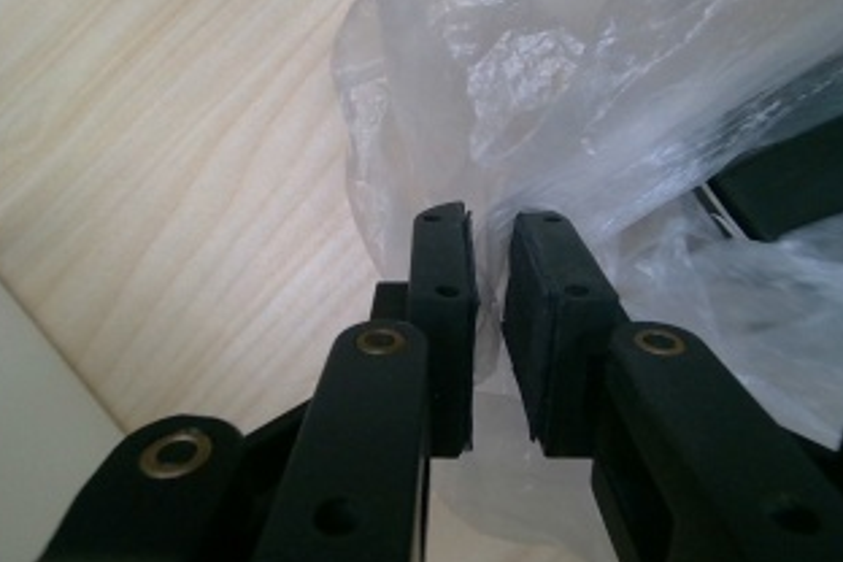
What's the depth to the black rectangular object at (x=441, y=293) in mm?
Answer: I'd say 93 mm.
